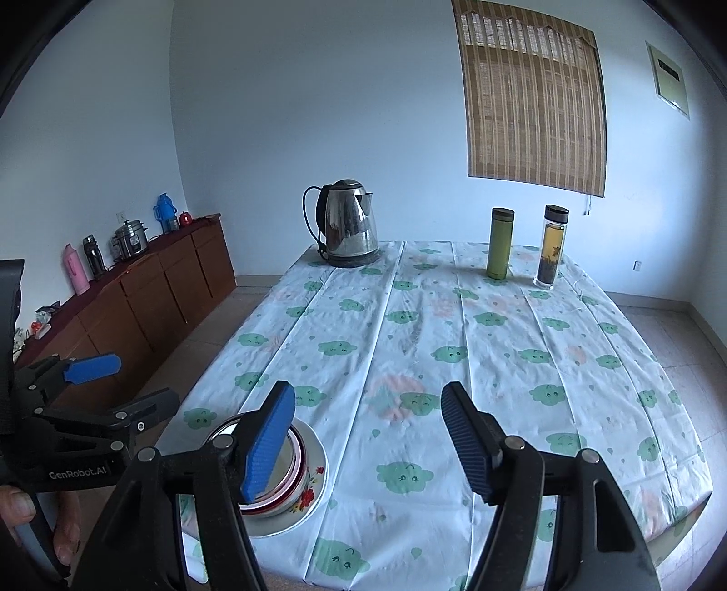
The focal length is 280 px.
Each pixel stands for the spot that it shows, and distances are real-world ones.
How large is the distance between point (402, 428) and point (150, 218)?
265.4 centimetres

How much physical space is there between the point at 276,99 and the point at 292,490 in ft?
7.805

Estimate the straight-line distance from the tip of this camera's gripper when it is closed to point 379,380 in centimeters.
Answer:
31.5

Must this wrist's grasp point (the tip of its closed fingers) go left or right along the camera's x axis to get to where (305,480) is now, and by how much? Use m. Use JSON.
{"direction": "left", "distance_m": 0.064}

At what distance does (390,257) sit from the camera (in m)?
0.846

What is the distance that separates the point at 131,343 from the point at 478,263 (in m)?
2.066

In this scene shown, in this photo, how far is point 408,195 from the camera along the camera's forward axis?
6.196 ft

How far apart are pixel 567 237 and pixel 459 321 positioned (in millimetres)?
1934

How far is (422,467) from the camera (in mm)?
303

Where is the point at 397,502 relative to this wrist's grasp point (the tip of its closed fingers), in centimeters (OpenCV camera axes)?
(3.4, 18.1, 13.7)

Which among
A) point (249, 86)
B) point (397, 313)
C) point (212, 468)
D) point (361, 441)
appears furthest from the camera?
point (249, 86)

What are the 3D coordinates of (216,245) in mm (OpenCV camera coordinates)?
(-1382, -624, 2250)

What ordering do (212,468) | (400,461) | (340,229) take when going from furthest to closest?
1. (340,229)
2. (400,461)
3. (212,468)

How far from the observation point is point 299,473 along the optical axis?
0.760 ft

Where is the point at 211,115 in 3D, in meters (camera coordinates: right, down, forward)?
(-1.370, -1.740, 1.715)

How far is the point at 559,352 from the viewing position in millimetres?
438

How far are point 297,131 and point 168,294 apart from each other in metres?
1.586

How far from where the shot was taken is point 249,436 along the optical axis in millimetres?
81

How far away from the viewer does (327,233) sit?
81.1cm

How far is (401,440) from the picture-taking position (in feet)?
1.119

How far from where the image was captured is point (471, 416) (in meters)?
0.094

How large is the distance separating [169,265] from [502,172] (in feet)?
8.375

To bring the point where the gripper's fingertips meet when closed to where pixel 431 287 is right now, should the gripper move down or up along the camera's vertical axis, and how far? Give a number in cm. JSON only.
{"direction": "up", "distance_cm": 10.0}

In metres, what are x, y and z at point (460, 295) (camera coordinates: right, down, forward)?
(0.221, -0.041, 0.631)

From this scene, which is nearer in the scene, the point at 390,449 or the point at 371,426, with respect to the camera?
the point at 390,449

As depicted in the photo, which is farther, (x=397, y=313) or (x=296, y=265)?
(x=296, y=265)

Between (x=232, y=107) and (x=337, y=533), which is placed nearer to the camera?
(x=337, y=533)
